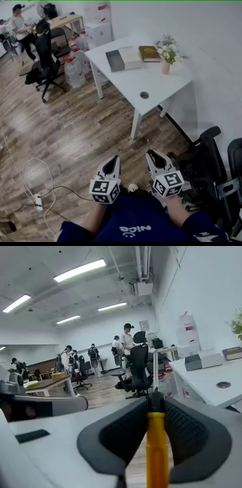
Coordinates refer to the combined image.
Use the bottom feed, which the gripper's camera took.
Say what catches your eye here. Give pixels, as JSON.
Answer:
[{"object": "screwdriver", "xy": [156, 457]}]

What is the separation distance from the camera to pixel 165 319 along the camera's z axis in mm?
3383

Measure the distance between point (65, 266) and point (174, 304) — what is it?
10.477 ft

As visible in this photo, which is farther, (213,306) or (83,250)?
(83,250)

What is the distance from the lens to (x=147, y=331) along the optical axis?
5.224 m

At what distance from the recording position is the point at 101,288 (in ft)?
13.048

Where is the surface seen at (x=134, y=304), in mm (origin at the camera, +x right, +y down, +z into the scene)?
(487, -2940, 4901)

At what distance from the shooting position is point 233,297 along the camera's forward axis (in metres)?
0.508

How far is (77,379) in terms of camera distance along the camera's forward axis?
13.686 feet

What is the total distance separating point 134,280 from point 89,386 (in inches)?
158.50

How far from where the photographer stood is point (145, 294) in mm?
3670

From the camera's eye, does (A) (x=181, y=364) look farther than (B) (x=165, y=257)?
No

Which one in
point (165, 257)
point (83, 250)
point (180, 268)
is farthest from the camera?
point (83, 250)

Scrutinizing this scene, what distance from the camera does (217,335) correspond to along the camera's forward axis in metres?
0.914

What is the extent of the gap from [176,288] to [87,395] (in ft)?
11.818

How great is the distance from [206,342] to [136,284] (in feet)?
9.677

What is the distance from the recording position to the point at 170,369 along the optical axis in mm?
1831

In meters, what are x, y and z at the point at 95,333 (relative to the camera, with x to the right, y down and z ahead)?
(-1.340, -1.626, 5.774)
